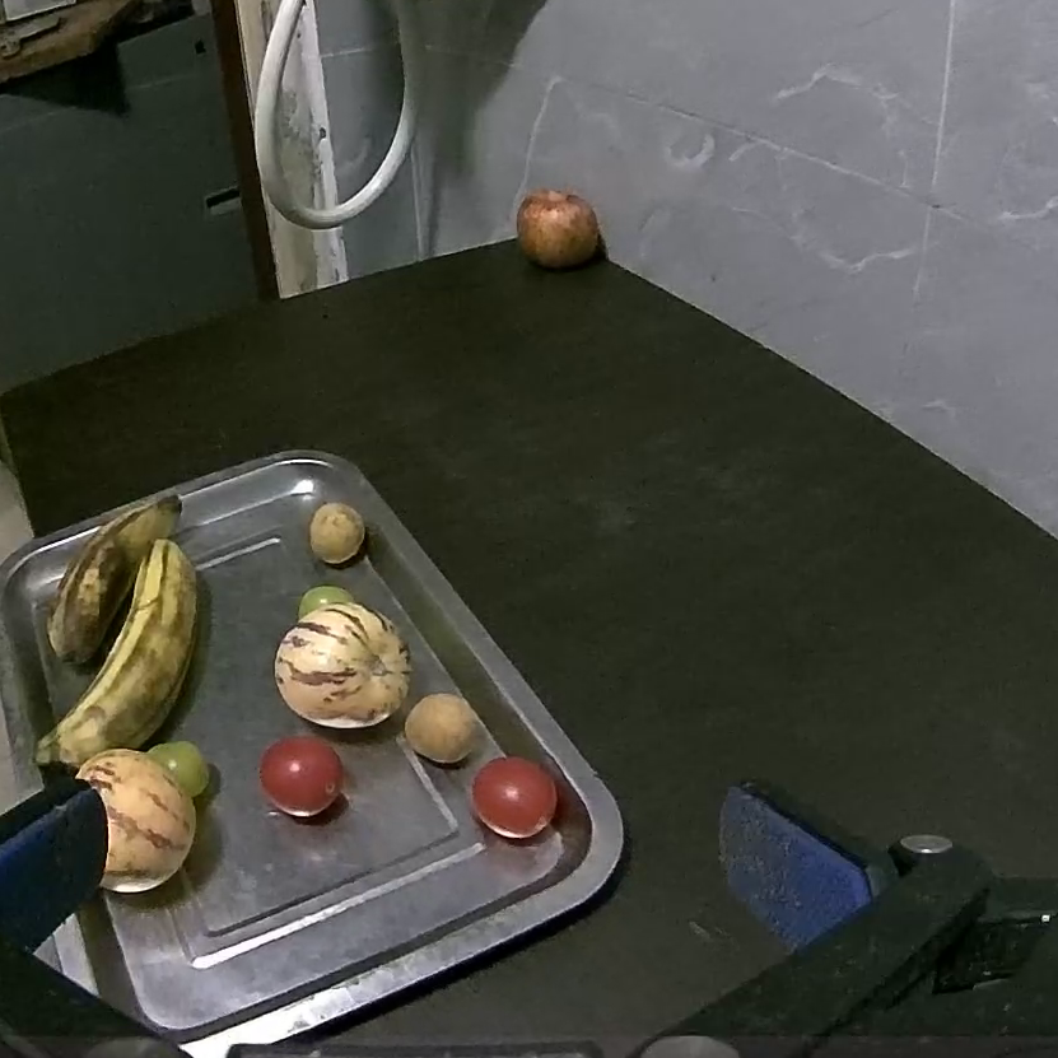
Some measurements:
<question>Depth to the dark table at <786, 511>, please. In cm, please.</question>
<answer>approx. 47.9 cm</answer>
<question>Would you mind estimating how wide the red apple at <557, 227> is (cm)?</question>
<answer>approx. 6.4 cm</answer>
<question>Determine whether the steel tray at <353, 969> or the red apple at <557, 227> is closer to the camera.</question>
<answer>the steel tray</answer>
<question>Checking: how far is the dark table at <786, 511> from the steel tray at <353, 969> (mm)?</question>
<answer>approx. 324 mm</answer>
